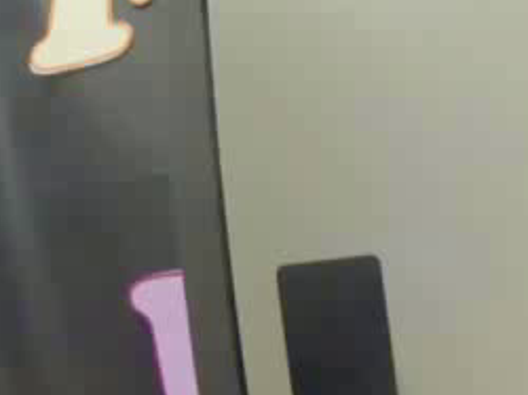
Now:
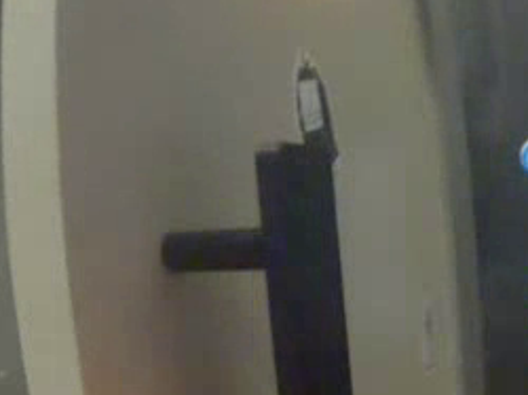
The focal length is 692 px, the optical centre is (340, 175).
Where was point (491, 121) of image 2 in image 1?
out of view
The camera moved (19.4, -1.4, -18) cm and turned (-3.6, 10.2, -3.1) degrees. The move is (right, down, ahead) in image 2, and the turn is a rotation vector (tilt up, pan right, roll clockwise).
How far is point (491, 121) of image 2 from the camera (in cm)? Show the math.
Match in image 1: out of view, so can't triangulate
Depth by eye ≈ 92.1 cm
